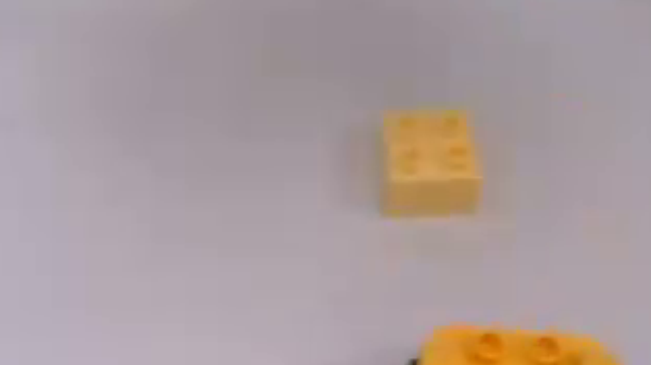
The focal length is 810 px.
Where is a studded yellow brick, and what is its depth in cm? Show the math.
Position in the image: (430, 158)
Edges: (432, 110), (432, 214)
Size in the image = 214 − 110 = 104 px
True size ≈ 3.9 cm
Depth = focal length × true size ÷ size in the image = 810 × 3.9 ÷ 104 = 30.4 cm
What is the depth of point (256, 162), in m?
0.312
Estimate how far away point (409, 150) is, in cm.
29.0
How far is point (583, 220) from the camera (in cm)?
29.1
